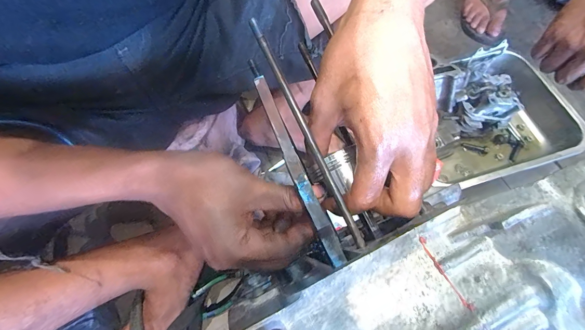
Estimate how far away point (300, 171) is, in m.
0.206
